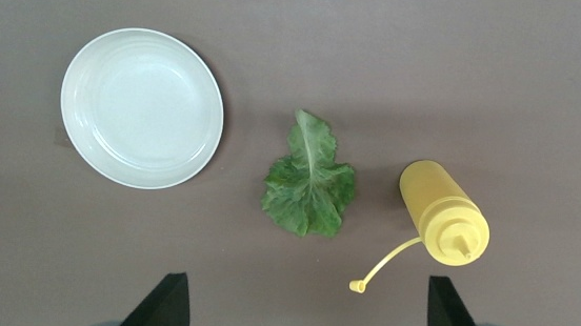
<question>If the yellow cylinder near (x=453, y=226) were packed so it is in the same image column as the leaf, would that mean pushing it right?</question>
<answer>no</answer>
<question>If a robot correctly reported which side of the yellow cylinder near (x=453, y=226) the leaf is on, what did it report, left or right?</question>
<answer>left</answer>
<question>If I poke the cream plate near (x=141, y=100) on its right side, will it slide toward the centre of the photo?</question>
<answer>no</answer>
